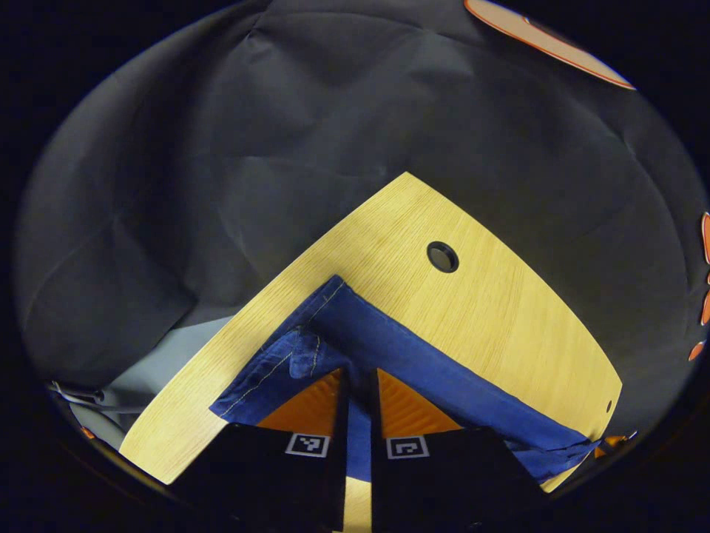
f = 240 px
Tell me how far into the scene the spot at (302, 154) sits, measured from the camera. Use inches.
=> It's roughly 16.8 inches from the lens.
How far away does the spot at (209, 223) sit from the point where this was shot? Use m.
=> Close to 0.536 meters.
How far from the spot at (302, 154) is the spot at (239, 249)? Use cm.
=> 38.9 centimeters
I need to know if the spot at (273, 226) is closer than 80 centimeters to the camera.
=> Yep
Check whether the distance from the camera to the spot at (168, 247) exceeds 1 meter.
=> Nope
